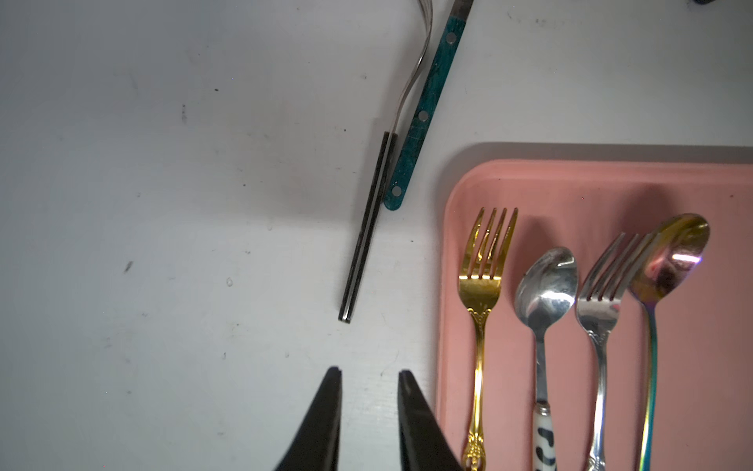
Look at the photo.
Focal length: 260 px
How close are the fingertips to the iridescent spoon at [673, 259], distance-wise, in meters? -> 0.183 meters
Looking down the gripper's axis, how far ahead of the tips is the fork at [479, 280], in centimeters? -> 7.4 centimeters
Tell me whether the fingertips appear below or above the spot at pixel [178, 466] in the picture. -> Above
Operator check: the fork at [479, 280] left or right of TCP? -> Right
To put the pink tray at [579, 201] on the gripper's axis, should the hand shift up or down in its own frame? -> Up
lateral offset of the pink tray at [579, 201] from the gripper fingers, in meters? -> Right 0.132 meters
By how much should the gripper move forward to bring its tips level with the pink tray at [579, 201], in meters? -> 0.095 meters
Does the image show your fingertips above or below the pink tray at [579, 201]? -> Below
